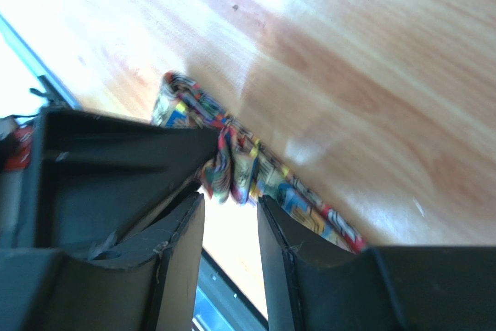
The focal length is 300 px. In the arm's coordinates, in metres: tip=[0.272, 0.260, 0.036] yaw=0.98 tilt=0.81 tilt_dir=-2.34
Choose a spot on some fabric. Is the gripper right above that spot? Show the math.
Fabric: pixel (245, 174)
Spot straight below the gripper: (255, 178)
Offset right in the image ~ -0.006 m
Offset up in the image ~ 0.000 m
Image right, in the arm's axes = (cos(yaw), sin(yaw)) = (cos(0.98), sin(0.98)) = (0.557, 0.830)
Image up, in the arm's axes = (-sin(yaw), cos(yaw)) = (-0.830, 0.557)
Move = offset right * image right + offset up * image up = -0.006 * (0.557, 0.830) + 0.000 * (-0.830, 0.557) = (-0.003, -0.005) m
Goal = tip + move = (0.272, 0.260) + (-0.003, -0.005) = (0.269, 0.255) m
Distance to move = sqrt((-0.003)**2 + (-0.005)**2) = 0.006 m
Lined up (within 0.02 m)? 0.006 < 0.02, so yes
